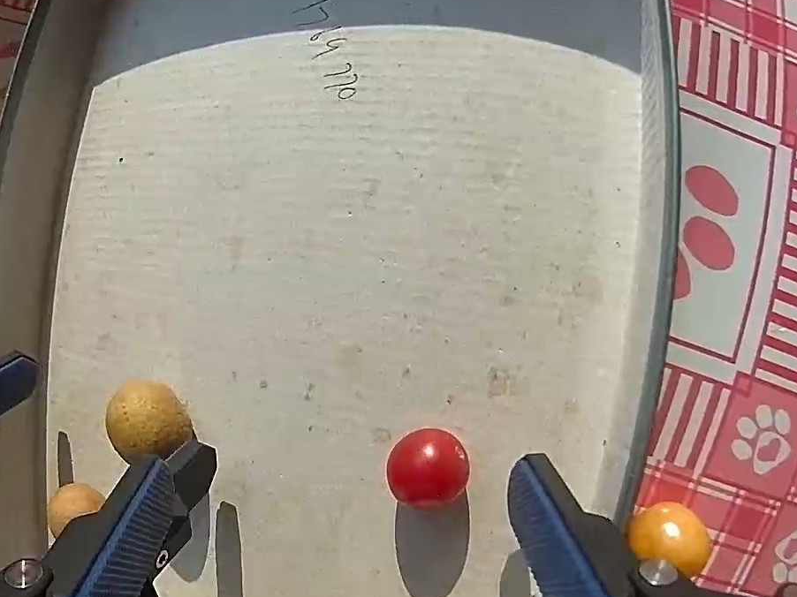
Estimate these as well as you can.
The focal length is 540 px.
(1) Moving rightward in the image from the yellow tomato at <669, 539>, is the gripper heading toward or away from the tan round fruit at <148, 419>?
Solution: Away from.
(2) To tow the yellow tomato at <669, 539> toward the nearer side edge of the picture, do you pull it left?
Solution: No.
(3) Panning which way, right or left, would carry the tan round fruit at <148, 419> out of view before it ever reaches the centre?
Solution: Right.
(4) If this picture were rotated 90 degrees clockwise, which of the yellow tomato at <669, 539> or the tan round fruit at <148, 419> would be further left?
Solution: The yellow tomato.
